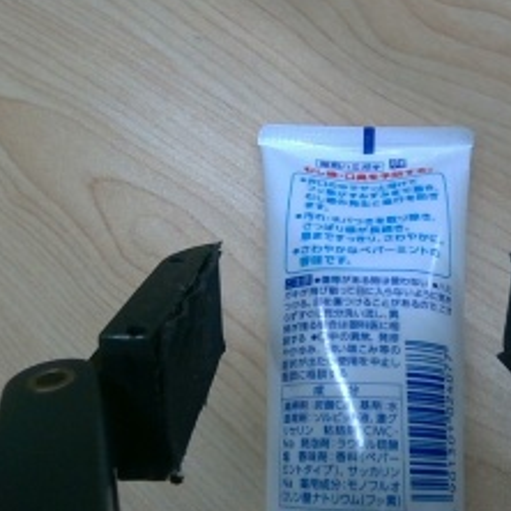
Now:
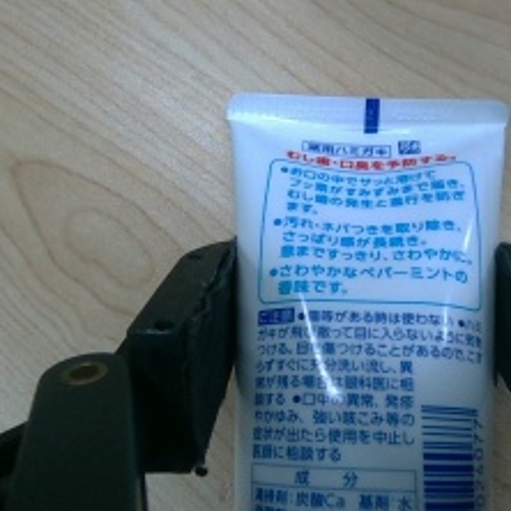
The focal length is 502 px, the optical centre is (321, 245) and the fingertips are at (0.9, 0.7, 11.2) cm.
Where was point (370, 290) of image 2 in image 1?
[367, 261]
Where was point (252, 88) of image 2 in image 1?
[276, 121]
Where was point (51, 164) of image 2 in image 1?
[120, 181]
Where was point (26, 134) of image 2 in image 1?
[101, 159]
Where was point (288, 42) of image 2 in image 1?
[304, 87]
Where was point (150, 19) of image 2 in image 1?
[197, 71]
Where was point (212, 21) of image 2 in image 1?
[245, 72]
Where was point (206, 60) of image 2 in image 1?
[240, 102]
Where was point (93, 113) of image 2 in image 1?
[153, 142]
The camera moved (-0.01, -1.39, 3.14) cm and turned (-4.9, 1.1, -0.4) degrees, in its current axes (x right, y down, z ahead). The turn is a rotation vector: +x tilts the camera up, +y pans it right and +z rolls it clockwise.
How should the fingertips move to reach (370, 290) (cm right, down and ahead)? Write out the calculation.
Same point in image 1: (367, 261)
Lens distortion: small
With the camera's turn undone = (367, 261) rotated by (4.9, -1.1, 0.4) degrees = (357, 218)
Disparity in y = 218 - 290 = -72 px
Pixels from centre = 218 - 245 = -27 px
Depth = (focal length * move down - pixels from centre * move ahead) / disparity = (502 * (-1.39) - (-27) * 3.14) / (-72) = (-697.78 - (-84.78)) / (-72) = -613 / (-72) = 8.5 cm
Right of the camera = (x - centre x) * depth / focal length = (370 - 321) * 8.5 / 502 = 0.8 cm
Down from the camera = (y - centre y) * depth / focal length = (290 - 245) * 8.5 / 502 = 0.8 cm
From the fingertips = (right, down, depth) - fingertips = (0.8, 0.8, 8.5) - (0.9, 0.7, 11.2) = (-0.1, 0.1, -2.7) cm
Between the fingers? maybe
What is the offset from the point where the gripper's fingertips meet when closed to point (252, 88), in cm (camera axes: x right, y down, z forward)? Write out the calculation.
Same point in image 1: (276, 121)
Lens distortion: small
With the camera's turn undone = (276, 121) rotated by (4.9, -1.1, 0.4) degrees = (266, 74)
Disparity in x = 266 - 252 = 14 px
Pixels from centre = 266 - 321 = -55 px
Depth = (focal length * move right - pixels from centre * move ahead) / disparity = (502 * (-0.01) - (-55) * 3.14) / 14 = (-5.02 - (-172.7)) / 14 = 167.68 / 14 = 12.0 cm
Right of the camera = (x - centre x) * depth / focal length = (252 - 321) * 12.0 / 502 = -1.6 cm
Down from the camera = (y - centre y) * depth / focal length = (88 - 245) * 12.0 / 502 = -3.8 cm
From the fingertips = (right, down, depth) - fingertips = (-1.6, -3.8, 12.0) - (0.9, 0.7, 11.2) = (-2.5, -4.5, 0.8) cm
Between the fingers? no
